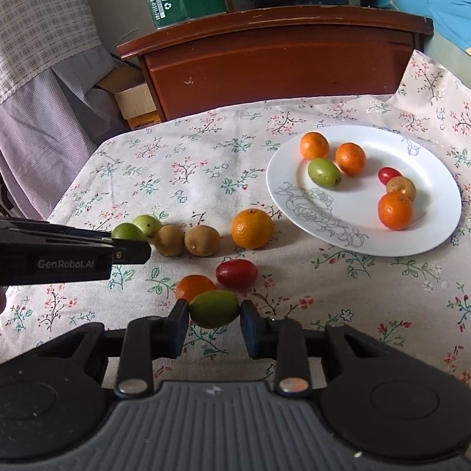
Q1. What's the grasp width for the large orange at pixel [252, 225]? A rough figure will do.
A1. Roughly 34 mm.

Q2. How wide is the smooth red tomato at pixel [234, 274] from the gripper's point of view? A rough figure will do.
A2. Roughly 21 mm.

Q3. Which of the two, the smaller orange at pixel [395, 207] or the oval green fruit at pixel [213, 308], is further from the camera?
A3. I think the smaller orange.

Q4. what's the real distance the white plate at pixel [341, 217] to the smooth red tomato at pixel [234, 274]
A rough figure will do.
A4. Best guess: 107 mm.

